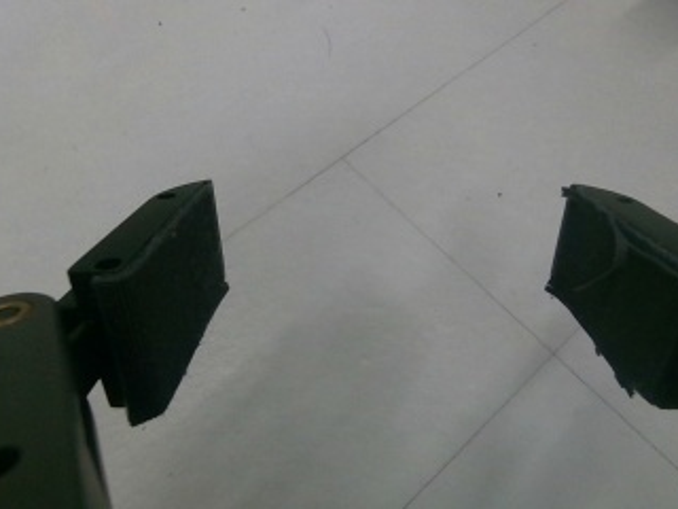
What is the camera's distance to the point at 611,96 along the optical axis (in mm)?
164

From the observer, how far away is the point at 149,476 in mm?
118

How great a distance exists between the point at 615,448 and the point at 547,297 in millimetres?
42

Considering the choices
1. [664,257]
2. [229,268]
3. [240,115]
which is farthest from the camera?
[240,115]

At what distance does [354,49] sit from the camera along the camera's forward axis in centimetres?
18.4

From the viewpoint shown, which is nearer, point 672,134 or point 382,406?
point 382,406

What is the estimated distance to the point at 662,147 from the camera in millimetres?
152

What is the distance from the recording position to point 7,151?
0.563 ft

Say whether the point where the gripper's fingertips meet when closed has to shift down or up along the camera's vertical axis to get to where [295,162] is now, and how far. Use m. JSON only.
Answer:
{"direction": "up", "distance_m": 0.027}

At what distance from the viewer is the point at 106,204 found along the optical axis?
0.158 meters

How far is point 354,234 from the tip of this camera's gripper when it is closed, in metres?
0.039

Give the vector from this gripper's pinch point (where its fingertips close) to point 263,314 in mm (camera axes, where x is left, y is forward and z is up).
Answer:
(31, 29, -22)

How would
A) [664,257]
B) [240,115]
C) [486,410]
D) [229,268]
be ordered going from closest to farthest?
[664,257] → [486,410] → [229,268] → [240,115]

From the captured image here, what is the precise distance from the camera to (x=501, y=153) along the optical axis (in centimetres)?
15.6

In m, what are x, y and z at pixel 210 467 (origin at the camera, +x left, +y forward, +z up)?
(0.033, 0.118, -0.054)

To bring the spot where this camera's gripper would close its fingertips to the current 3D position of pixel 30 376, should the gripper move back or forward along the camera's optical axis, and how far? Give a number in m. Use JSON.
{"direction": "back", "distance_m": 0.048}

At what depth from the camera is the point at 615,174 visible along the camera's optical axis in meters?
0.148

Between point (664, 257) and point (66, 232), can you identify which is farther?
point (66, 232)

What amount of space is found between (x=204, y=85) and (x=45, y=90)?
64 mm

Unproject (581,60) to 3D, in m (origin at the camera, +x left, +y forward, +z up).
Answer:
(-0.094, 0.173, 0.075)

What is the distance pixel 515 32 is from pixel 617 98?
4.9 centimetres

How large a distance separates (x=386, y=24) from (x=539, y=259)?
11.8 centimetres

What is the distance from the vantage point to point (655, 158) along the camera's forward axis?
0.150m

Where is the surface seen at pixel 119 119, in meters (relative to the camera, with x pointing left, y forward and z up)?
(0.082, 0.176, 0.051)

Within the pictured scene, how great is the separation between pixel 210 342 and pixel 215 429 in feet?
0.079

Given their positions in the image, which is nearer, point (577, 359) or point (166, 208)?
point (166, 208)

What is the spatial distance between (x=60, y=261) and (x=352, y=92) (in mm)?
116
